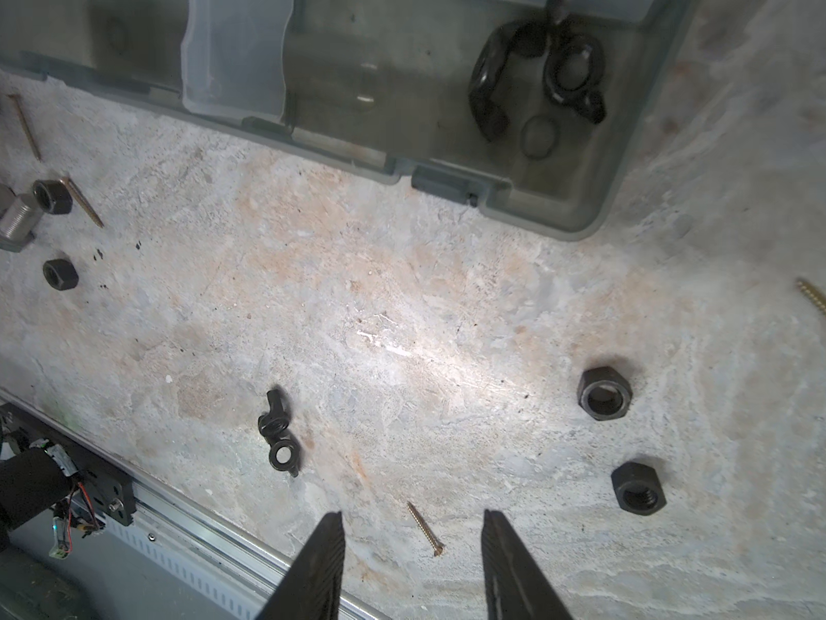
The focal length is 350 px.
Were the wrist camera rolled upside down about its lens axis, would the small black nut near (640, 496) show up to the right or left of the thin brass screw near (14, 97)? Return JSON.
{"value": "left"}
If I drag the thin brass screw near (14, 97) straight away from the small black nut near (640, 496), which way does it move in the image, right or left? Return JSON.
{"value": "left"}
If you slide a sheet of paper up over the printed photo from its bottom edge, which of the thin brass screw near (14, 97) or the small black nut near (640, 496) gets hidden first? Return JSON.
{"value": "the small black nut"}
